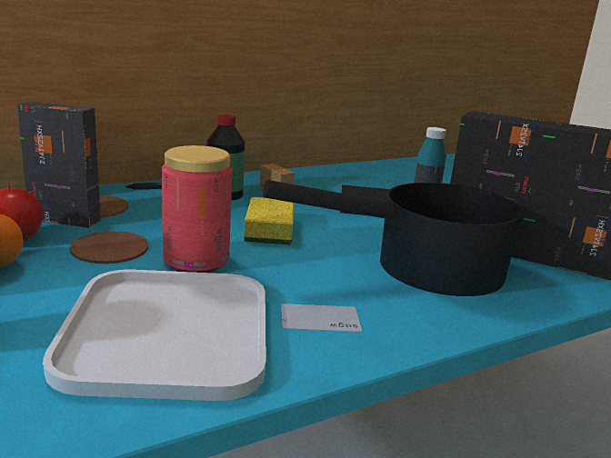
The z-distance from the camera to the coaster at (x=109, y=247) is 77.6 centimetres.
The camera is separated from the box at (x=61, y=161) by 81.2 centimetres.
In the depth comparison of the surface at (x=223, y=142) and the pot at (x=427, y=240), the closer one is the pot at (x=427, y=240).
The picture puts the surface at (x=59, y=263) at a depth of 72.9 centimetres.
